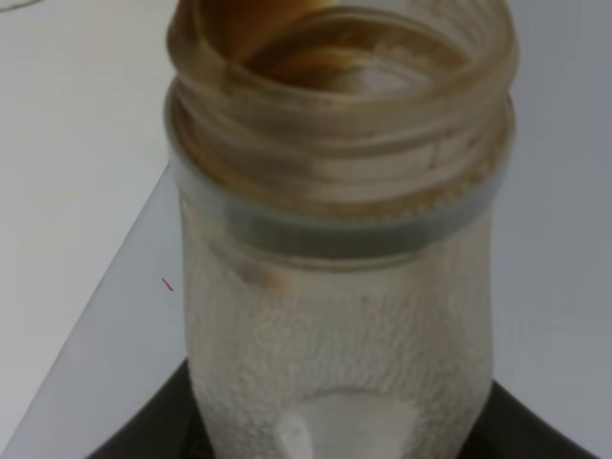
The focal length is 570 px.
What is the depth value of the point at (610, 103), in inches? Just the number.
8.0
